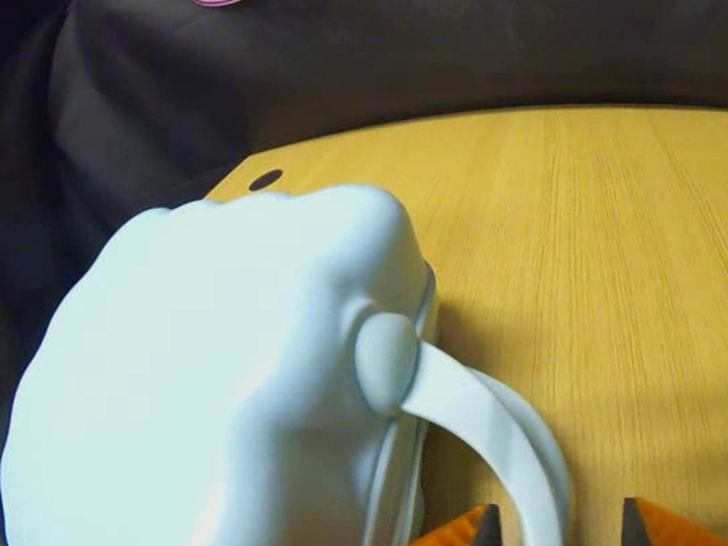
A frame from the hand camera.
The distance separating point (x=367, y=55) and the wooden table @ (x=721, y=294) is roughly 0.577 metres.
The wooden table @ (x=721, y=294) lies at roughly 0.205 metres from the camera.
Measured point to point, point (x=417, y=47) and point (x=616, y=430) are 0.586 metres apart.
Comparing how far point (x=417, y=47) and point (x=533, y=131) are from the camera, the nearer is point (x=533, y=131).
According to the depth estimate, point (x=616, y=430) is 0.176 metres from the camera.
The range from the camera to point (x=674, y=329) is 0.203 metres.
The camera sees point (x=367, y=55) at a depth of 0.570 metres.
